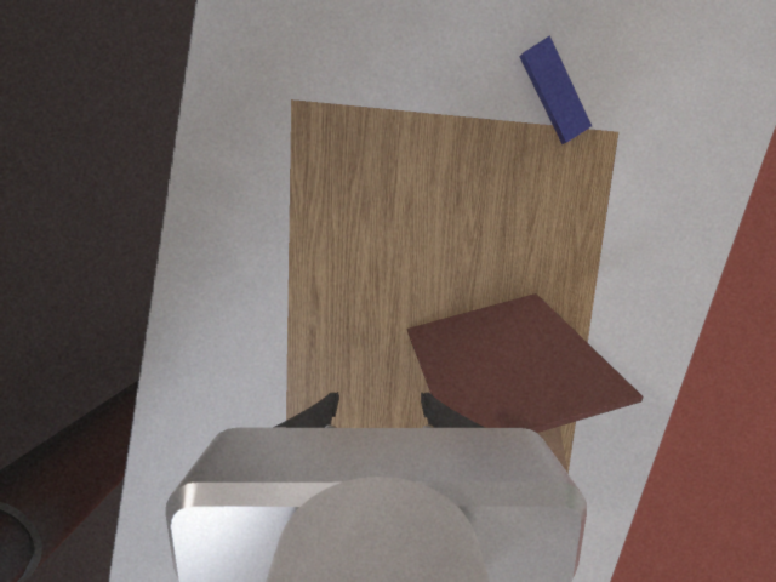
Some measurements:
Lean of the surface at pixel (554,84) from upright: 90 degrees
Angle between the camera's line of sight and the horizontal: 80 degrees
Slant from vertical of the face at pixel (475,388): 23 degrees
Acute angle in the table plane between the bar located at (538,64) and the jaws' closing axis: 57 degrees
